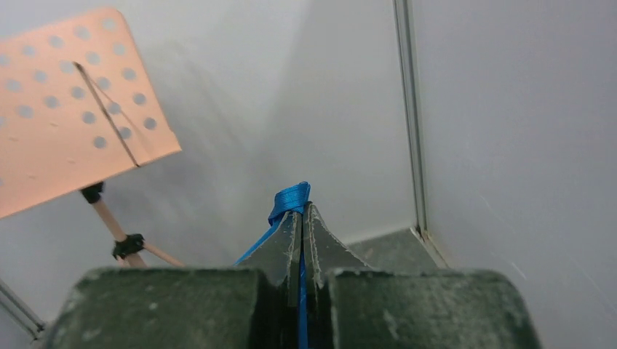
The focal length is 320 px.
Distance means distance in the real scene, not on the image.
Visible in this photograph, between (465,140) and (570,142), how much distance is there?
0.229 m

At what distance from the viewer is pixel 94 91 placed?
0.490m

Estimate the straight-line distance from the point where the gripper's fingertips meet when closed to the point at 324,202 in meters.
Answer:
0.724

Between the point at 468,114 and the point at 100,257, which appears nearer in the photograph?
the point at 468,114

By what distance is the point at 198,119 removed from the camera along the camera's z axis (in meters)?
0.739

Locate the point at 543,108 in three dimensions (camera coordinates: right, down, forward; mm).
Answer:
(293, -83, 386)

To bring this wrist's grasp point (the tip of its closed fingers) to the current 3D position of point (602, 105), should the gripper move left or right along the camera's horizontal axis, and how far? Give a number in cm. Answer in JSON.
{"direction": "right", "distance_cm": 29.9}

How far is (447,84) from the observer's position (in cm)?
59.4

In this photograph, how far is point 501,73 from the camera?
0.443m

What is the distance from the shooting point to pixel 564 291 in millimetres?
425

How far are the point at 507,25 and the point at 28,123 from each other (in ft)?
2.327

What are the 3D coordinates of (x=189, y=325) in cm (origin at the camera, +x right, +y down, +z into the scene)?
(-1.1, 1.4, 3.0)

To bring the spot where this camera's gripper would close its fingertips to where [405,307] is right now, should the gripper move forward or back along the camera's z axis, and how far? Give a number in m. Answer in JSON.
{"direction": "back", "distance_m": 0.118}

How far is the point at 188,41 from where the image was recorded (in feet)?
2.177

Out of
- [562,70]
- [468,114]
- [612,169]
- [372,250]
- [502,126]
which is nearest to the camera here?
[612,169]

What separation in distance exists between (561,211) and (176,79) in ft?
2.396

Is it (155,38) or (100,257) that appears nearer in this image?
(155,38)

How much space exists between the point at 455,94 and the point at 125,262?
717mm

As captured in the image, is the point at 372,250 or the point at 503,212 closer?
the point at 503,212

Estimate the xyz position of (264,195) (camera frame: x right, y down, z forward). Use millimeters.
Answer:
(-113, 52, 841)

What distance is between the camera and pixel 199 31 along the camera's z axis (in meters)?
0.658

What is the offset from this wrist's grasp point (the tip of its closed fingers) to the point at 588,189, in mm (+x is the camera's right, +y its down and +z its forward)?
(318, -1, 201)

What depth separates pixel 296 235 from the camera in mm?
103

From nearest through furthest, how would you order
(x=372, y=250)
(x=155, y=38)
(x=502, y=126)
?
(x=502, y=126) < (x=155, y=38) < (x=372, y=250)

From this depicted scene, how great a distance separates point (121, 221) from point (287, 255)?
0.897m

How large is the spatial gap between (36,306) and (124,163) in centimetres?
77.5

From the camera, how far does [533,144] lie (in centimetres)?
41.6
